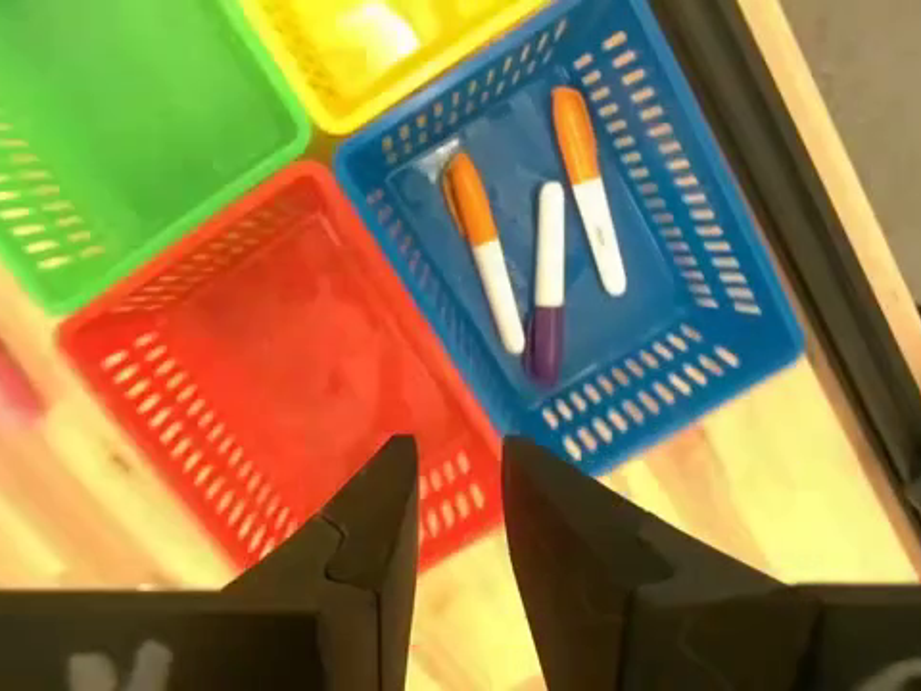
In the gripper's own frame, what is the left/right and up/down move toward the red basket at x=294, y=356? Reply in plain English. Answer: The sideways and vertical offset from the gripper's axis to the red basket at x=294, y=356 is 2.3 inches to the left and 1.8 inches down.
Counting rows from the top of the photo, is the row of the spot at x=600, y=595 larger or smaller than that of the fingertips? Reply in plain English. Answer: The row number is larger for the spot at x=600, y=595.
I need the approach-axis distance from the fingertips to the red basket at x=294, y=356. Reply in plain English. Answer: For the fingertips to be even with the red basket, the arm must advance 6.4 inches.
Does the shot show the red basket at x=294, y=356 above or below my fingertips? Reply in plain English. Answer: In the shot, the red basket at x=294, y=356 is above the fingertips.
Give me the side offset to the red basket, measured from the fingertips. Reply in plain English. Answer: Compared with the fingertips, the red basket sits off to the side by 2.3 inches to the left.
